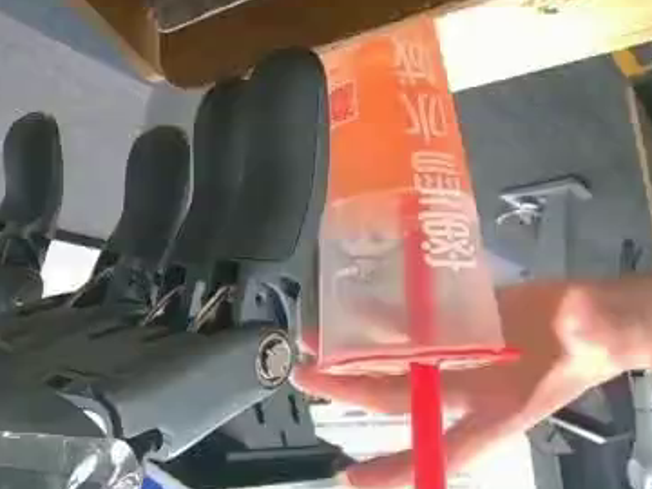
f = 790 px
The picture puts the spot at (352, 167) at a depth of 364mm.
The scene depth at the spot at (198, 469) is 1114mm.
Of the spot at (86, 53) and the spot at (422, 346), the one nearer the lens is the spot at (422, 346).
Taking depth into account, the spot at (352, 191) and the spot at (622, 9) are 190mm apart.
When the spot at (71, 44) and the spot at (352, 191) are compared by distance to the camera, the closer is the spot at (352, 191).
From where the picture was taken, the spot at (622, 9) is about 430mm away.
